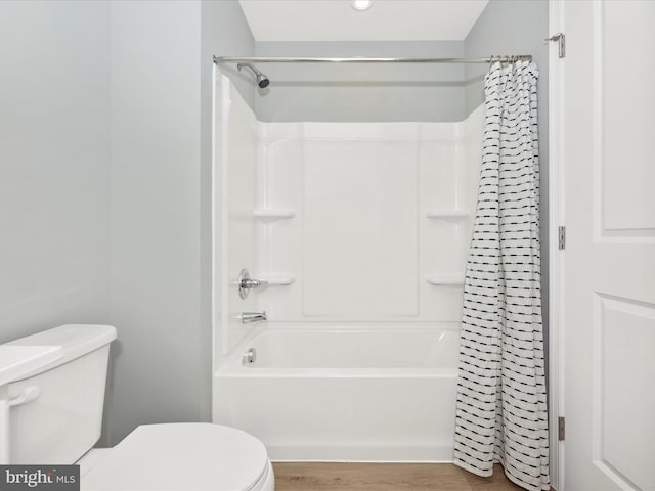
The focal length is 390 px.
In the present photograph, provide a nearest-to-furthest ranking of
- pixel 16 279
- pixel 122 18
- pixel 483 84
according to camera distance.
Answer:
pixel 16 279 < pixel 122 18 < pixel 483 84

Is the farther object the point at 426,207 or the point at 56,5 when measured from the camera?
the point at 426,207

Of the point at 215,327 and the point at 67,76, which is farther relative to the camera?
the point at 215,327

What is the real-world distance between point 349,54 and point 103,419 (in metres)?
2.54

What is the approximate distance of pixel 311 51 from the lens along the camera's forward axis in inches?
106

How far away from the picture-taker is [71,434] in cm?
116

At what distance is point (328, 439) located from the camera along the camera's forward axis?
5.68ft

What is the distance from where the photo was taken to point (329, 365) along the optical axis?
2.44 meters

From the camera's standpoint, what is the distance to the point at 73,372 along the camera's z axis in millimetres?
1172

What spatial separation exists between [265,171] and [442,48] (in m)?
1.47

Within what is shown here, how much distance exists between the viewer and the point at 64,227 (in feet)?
4.51

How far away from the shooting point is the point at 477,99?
243 centimetres

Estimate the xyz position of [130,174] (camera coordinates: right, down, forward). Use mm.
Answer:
(-809, -292, 1604)

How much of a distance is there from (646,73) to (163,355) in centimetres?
196

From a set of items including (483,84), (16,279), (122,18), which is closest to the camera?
(16,279)

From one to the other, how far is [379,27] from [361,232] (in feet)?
4.31

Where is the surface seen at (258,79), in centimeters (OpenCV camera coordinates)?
(-39, -94, 221)

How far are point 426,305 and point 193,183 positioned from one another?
5.39 feet

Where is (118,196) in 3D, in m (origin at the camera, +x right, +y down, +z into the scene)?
(-0.86, -0.20, 1.61)

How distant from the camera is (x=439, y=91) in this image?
267 cm

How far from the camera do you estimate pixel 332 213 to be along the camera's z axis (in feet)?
8.36

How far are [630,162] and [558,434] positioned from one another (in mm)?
1092

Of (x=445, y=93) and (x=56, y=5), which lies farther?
(x=445, y=93)
